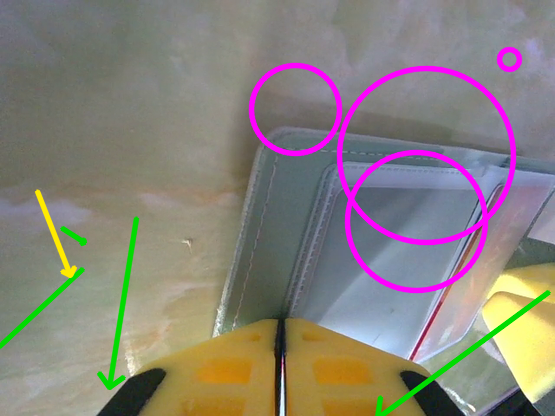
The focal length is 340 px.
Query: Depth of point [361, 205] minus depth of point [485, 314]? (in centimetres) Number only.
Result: -7
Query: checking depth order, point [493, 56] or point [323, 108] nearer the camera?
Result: point [323, 108]
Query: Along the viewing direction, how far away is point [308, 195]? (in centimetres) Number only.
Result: 8
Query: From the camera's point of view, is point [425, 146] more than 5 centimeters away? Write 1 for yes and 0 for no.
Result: 1
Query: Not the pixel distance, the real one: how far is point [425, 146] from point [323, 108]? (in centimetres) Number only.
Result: 4
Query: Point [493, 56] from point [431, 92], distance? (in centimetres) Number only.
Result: 3
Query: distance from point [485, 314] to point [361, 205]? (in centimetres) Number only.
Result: 12
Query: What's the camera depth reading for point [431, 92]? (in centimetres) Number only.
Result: 10
